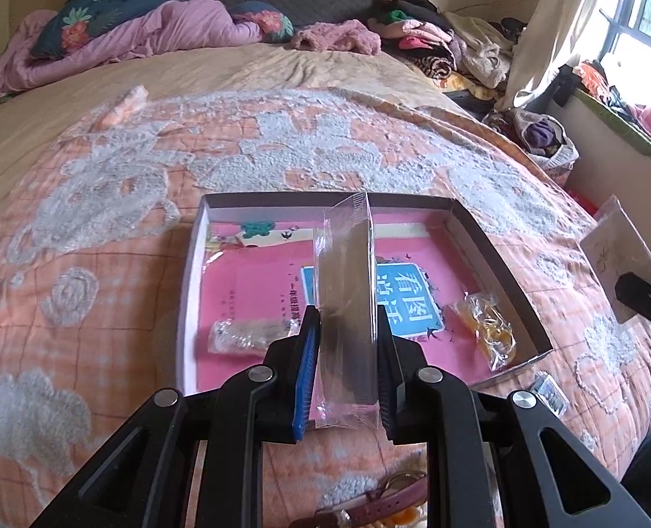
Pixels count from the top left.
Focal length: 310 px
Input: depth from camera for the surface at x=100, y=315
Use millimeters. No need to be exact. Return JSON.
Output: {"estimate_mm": 224}
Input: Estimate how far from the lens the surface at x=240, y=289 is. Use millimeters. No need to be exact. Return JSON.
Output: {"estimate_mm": 269}
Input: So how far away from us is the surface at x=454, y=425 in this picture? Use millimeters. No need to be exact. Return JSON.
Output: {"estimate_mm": 58}
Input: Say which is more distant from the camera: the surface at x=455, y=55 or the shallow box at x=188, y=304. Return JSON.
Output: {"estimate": "surface at x=455, y=55"}
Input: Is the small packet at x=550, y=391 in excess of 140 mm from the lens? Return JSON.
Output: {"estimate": true}
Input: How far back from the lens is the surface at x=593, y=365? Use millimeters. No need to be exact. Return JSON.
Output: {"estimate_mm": 247}
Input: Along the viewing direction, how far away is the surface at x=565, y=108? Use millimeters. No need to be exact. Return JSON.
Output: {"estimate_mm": 1281}
